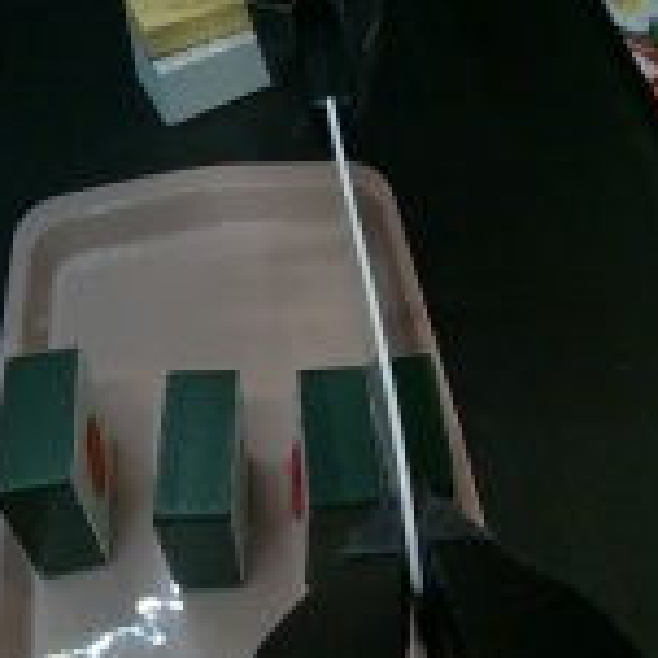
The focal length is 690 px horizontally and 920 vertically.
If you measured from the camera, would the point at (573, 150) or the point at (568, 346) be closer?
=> the point at (568, 346)
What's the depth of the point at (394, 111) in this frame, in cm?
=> 38.2 centimetres
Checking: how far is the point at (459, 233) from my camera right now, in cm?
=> 33.3 centimetres
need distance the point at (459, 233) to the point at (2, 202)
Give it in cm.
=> 21.6 centimetres
